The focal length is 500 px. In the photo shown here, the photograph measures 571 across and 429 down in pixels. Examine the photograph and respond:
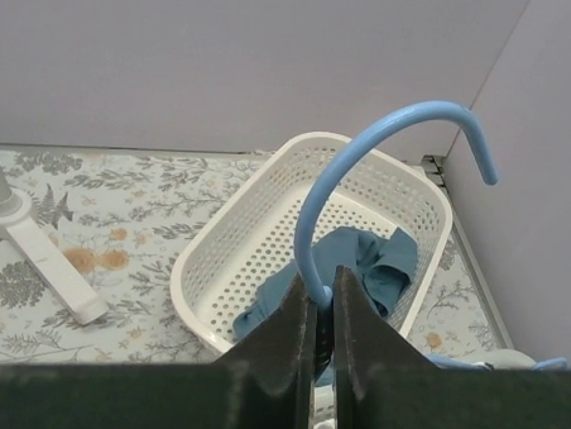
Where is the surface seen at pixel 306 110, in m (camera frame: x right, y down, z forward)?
(0.032, -0.155, 0.742)

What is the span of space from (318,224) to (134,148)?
0.296 metres

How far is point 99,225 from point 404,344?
0.599 metres

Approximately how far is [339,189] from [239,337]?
29.3cm

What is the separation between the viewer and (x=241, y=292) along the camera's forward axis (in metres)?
0.595

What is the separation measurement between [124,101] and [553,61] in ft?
1.847

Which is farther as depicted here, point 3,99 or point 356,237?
point 3,99

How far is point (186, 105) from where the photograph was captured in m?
0.710

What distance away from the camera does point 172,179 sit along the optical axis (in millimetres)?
704

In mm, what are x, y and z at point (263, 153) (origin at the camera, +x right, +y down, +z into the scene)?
(-33, -94, 781)

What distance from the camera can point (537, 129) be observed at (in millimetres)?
618

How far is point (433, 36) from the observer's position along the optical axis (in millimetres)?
669

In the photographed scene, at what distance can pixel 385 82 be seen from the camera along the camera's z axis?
0.721m

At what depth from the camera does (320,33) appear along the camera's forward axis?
25.62 inches

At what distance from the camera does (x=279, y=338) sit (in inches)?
3.58

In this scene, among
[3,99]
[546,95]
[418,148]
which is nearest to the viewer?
[546,95]

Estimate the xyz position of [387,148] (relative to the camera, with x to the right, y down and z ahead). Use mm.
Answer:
(171, -110, 823)

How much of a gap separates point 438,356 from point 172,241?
0.355 meters

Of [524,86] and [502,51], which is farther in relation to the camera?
[502,51]

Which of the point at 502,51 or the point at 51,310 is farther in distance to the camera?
the point at 502,51

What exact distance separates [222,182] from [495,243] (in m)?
0.404

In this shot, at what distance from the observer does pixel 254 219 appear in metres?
0.638

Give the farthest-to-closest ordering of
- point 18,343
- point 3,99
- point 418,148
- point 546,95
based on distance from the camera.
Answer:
point 418,148 > point 3,99 > point 546,95 > point 18,343
